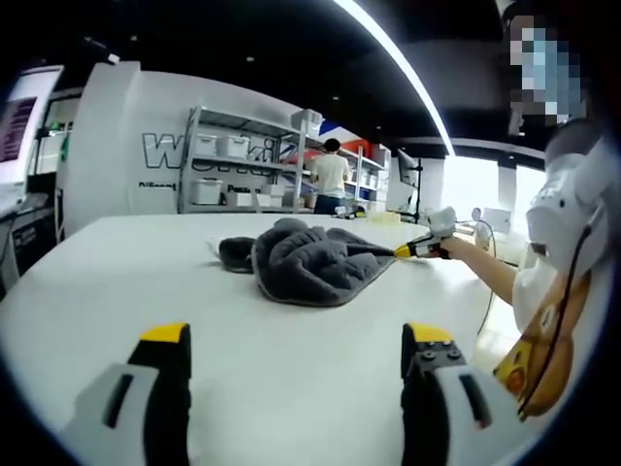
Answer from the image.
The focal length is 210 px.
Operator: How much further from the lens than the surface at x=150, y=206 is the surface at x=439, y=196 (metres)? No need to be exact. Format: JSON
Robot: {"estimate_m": 3.4}
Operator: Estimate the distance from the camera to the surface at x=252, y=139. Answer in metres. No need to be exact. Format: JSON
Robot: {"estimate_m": 2.9}
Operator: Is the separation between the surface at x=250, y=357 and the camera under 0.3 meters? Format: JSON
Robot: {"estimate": true}
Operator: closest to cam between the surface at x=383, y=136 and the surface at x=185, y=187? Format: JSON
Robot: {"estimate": "surface at x=185, y=187"}
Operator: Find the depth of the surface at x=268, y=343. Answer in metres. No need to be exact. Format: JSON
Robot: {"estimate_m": 0.2}
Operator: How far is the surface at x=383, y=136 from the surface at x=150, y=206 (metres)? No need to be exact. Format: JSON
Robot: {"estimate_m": 5.4}
